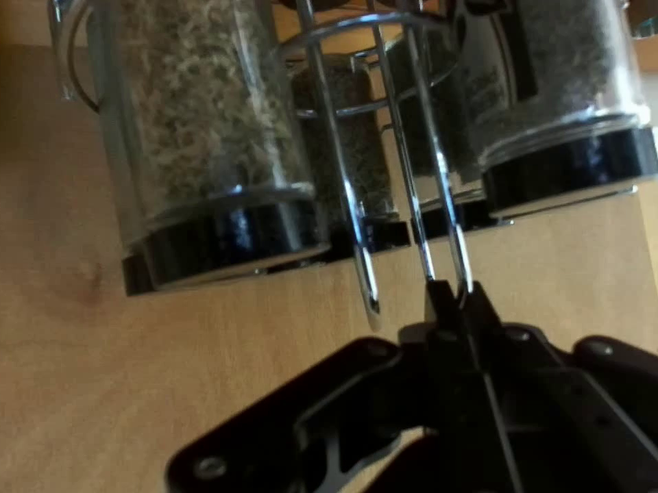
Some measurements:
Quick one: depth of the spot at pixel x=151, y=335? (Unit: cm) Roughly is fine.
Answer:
The spot at pixel x=151, y=335 sits about 35 centimeters away.
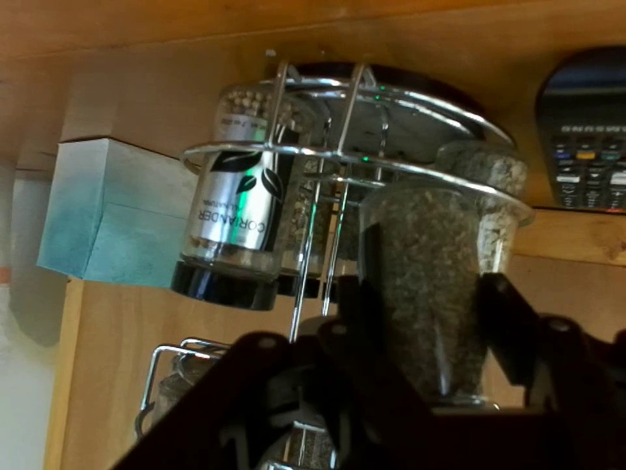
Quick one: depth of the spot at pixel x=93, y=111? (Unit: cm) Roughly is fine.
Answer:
The spot at pixel x=93, y=111 sits about 34 centimeters away.
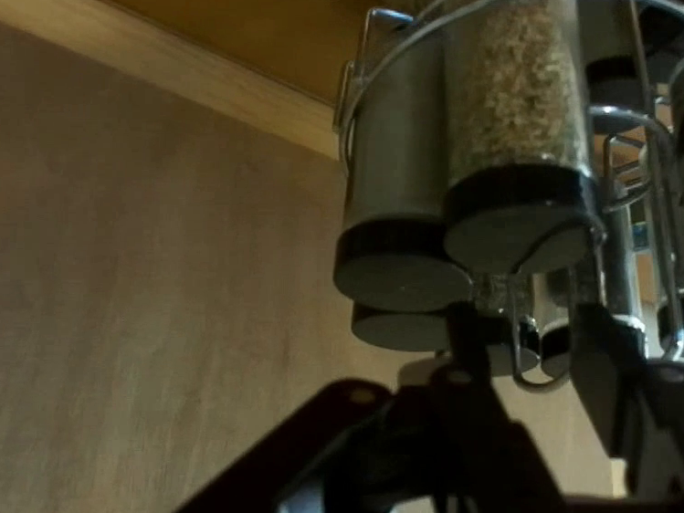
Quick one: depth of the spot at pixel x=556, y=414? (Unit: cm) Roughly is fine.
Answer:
The spot at pixel x=556, y=414 sits about 52 centimeters away.
